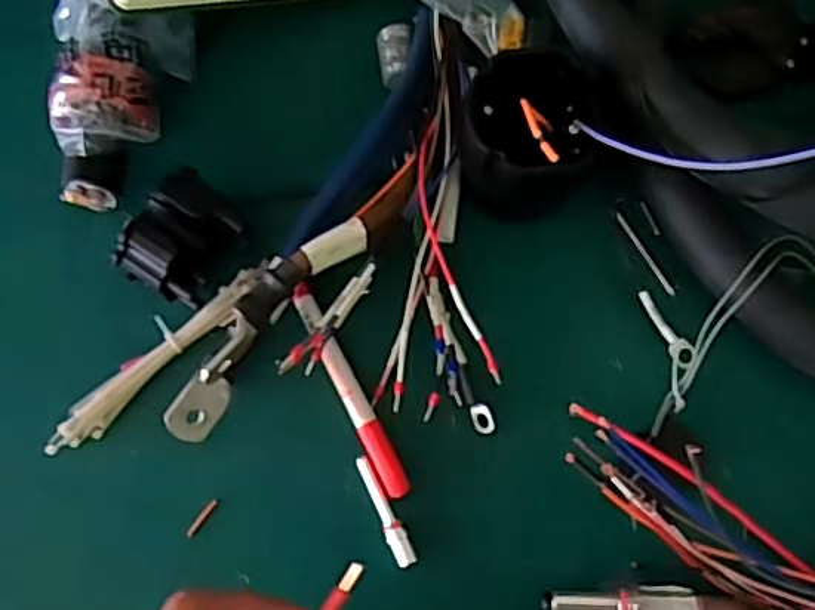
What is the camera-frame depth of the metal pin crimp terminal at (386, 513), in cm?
40.9
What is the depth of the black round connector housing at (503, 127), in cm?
42.5
